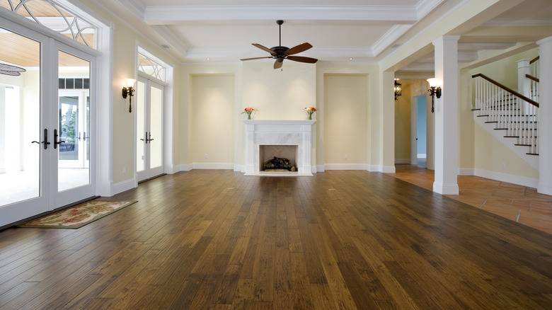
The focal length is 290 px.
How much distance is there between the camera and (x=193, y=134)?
8664mm

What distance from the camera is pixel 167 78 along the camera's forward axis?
25.3 feet

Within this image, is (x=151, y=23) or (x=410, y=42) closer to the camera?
(x=151, y=23)

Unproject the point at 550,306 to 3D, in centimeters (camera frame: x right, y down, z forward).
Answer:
(160, 88, 169)

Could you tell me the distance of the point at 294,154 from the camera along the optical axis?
846 centimetres

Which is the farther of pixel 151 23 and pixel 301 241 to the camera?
pixel 151 23

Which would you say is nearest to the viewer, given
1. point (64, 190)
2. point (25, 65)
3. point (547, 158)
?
point (25, 65)

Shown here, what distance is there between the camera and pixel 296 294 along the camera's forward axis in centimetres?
180

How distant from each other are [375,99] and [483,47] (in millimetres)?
2768

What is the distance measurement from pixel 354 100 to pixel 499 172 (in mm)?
4026

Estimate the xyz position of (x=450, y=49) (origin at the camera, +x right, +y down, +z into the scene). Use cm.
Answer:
(306, -186, 506)

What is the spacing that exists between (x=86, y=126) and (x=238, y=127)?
424 cm

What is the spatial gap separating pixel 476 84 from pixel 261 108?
572 cm

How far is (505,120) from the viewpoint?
6633mm

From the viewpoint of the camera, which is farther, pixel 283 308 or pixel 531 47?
pixel 531 47

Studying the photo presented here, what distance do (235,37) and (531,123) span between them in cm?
671

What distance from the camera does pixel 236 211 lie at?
389cm

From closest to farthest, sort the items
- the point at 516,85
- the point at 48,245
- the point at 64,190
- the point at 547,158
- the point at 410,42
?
the point at 48,245 < the point at 64,190 < the point at 547,158 < the point at 410,42 < the point at 516,85

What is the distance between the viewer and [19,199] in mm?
3334

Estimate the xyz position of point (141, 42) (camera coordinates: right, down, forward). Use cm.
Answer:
(-276, -231, 594)

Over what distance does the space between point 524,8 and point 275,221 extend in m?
5.15

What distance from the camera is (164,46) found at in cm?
673

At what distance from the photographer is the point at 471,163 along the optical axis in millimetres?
7598
